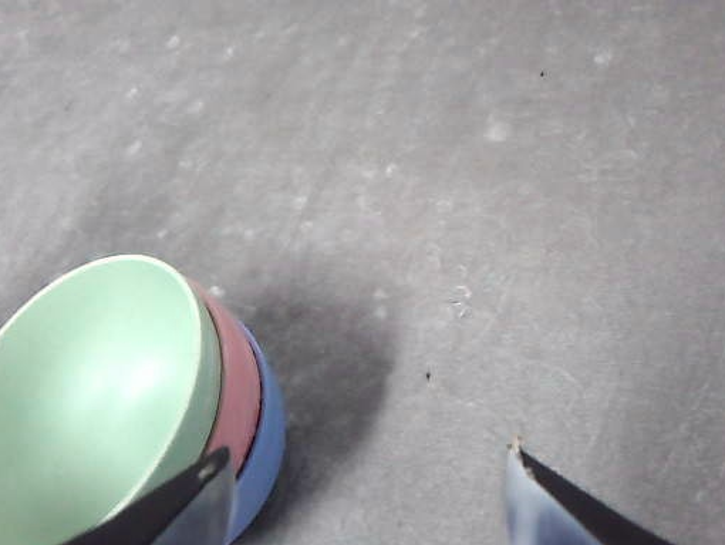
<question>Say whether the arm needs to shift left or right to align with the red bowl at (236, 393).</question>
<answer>left</answer>
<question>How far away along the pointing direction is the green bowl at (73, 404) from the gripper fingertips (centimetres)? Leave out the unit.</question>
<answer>20.0</answer>
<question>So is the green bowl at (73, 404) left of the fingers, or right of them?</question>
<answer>left</answer>
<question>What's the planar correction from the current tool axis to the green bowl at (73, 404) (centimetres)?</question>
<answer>left by 16.2, down by 8.8</answer>
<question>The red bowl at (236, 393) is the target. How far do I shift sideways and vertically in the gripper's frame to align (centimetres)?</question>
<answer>left by 5.8, down by 5.0</answer>
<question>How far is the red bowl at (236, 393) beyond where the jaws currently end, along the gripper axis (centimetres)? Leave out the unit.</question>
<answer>13.7</answer>
